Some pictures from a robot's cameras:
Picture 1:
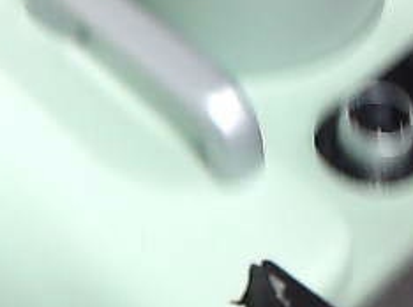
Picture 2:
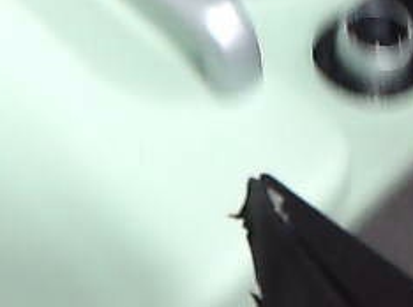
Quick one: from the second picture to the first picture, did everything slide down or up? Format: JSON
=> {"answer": "down"}
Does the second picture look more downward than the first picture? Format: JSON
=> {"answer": "yes"}
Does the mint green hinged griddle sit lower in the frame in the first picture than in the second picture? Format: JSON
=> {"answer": "yes"}
